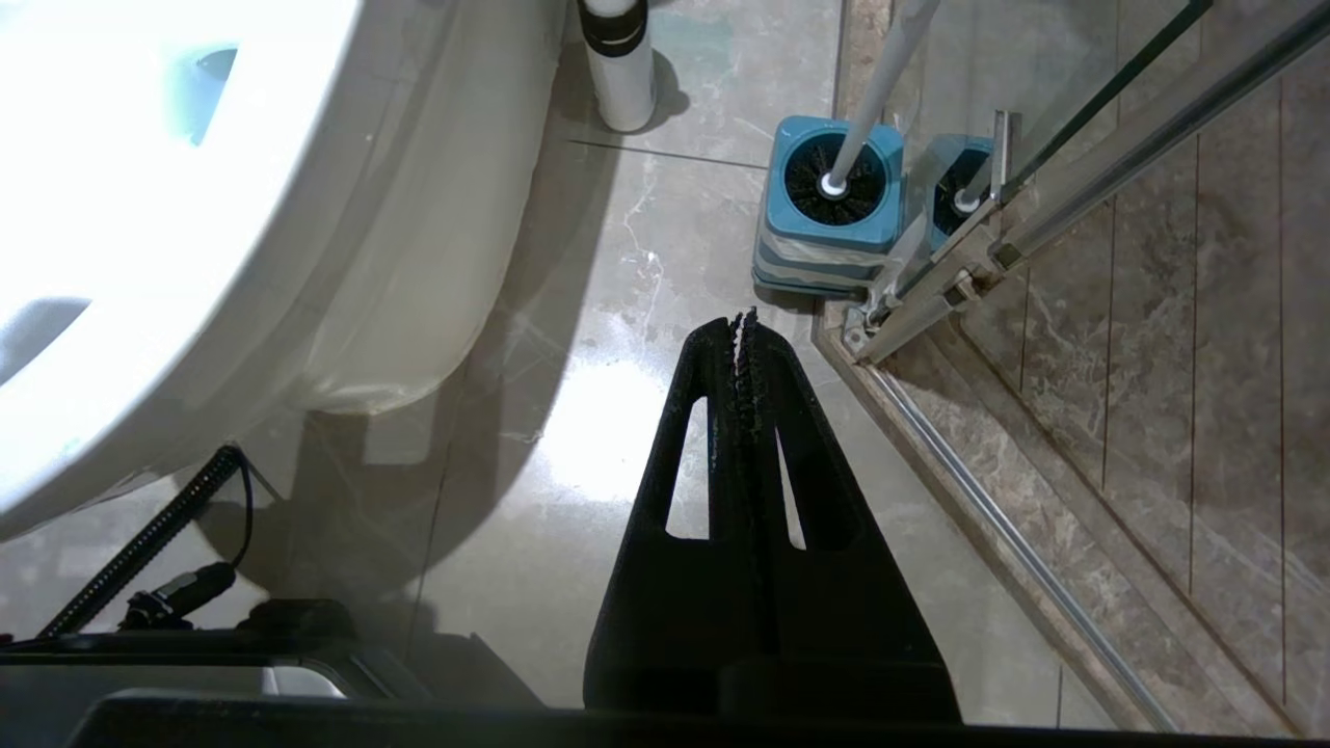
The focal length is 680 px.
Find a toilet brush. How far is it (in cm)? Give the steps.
Location: (828, 230)
Edge pixels: (777, 130), (902, 152)
Apparent span = sqrt((902 - 777)**2 + (152 - 130)**2) = 127 px
Real span ~ 9.7 cm
Distance = focal length * real span / apparent span = 680 * 9.7 / 127 = 51.9 cm
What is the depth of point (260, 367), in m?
0.328
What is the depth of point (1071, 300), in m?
0.658
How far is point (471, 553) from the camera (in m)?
0.646
